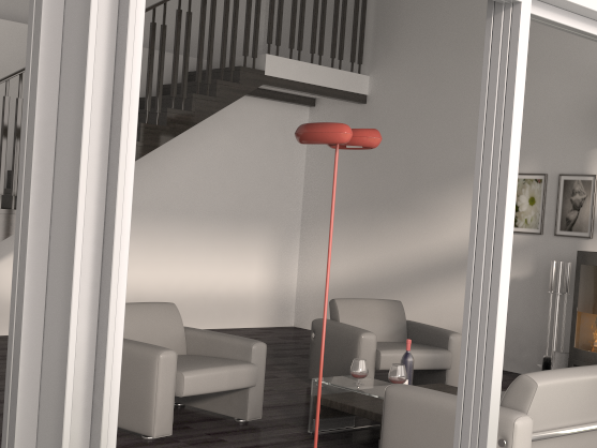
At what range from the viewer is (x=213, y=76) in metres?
9.99

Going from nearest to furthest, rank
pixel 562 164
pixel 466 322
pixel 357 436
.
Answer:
pixel 466 322, pixel 357 436, pixel 562 164

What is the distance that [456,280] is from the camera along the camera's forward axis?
972 centimetres

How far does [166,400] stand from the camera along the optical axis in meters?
5.48

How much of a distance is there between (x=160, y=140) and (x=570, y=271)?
3982 mm

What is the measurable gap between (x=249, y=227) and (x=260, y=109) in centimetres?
138

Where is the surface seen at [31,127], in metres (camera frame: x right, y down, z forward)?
(-0.63, -0.23, 2.26)

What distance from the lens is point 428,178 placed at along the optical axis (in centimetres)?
1007

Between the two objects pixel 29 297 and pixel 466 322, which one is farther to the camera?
pixel 466 322

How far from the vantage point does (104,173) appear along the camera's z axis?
2.28m

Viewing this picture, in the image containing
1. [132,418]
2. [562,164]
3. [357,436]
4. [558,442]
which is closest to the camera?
[558,442]

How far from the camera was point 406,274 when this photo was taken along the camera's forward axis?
1024 centimetres

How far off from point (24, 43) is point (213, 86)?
184 cm

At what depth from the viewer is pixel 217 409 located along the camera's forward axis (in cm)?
622

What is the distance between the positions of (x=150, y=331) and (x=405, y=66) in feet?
17.4

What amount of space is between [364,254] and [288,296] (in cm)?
130

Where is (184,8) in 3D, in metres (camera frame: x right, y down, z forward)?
(-1.37, -2.60, 11.54)

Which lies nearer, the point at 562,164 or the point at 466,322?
the point at 466,322

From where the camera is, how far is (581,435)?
4.76m

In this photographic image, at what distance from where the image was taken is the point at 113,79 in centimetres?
229

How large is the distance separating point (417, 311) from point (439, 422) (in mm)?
5593

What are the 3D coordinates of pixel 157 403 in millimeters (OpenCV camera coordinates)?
(-810, 1029, 5443)

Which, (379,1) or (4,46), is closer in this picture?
(4,46)
